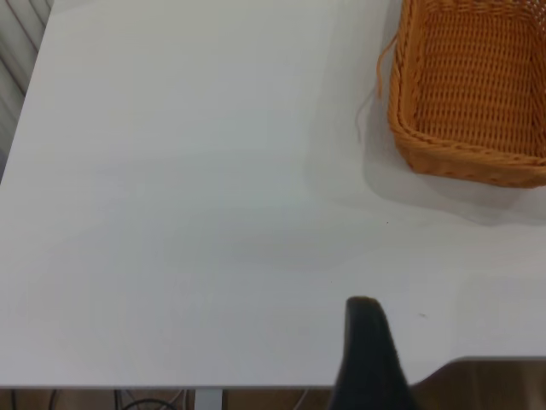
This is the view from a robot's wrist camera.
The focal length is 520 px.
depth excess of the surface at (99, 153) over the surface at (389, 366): 0.462 meters
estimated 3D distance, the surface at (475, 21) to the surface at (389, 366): 0.623 meters
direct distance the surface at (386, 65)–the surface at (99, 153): 0.337 meters
